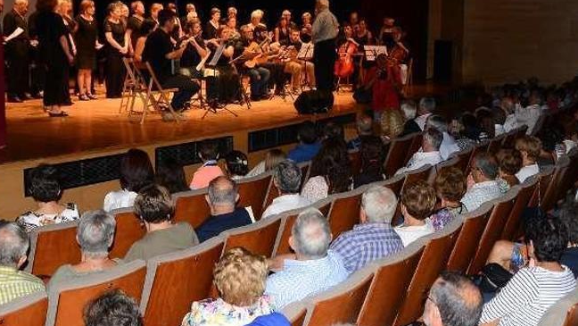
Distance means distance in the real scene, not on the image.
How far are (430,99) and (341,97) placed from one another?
411cm

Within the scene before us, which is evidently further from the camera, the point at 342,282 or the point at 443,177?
the point at 443,177

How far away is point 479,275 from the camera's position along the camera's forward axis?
460 centimetres

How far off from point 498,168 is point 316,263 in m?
2.24

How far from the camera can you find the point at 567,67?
16.0m

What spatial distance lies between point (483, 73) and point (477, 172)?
1238 cm

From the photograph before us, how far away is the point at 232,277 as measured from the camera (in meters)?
2.77

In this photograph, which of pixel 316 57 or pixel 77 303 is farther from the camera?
pixel 316 57

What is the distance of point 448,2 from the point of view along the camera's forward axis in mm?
17110

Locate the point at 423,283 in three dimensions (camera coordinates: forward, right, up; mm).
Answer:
(3892, 655, -588)

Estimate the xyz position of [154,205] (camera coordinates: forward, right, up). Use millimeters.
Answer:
(3909, -654, -209)

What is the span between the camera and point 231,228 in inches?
170

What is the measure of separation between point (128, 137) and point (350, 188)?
2.87 metres

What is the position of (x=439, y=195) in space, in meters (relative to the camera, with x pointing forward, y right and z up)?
(4.66, 0.88, -0.19)

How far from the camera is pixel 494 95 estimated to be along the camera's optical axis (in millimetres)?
10754

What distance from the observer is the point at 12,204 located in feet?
19.9

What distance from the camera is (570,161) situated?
20.4 feet

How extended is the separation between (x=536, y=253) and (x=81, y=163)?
4.24 m

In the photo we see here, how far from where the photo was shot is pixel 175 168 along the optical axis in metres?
5.32

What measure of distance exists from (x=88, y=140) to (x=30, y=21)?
386 cm

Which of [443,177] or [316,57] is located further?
[316,57]

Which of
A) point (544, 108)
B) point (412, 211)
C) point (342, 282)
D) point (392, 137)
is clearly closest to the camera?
point (342, 282)

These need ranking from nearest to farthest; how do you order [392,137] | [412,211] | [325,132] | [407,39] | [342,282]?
[342,282] → [412,211] → [325,132] → [392,137] → [407,39]
